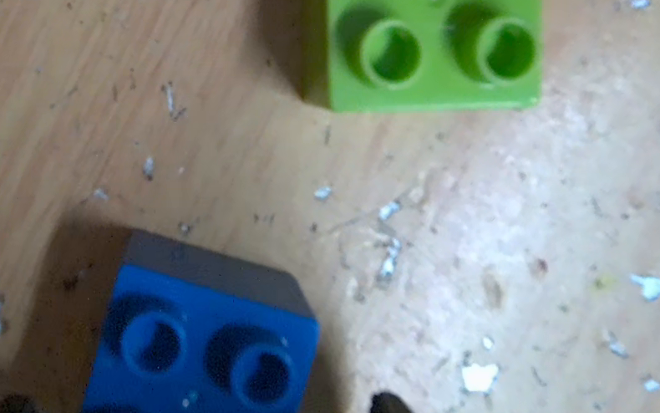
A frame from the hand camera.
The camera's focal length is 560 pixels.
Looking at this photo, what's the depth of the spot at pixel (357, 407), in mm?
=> 116
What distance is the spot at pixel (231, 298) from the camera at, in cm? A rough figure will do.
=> 9
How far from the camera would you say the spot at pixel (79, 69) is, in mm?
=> 89
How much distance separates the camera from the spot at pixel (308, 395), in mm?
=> 113
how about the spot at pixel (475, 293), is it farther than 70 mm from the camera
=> Yes
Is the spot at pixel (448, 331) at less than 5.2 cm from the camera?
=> No
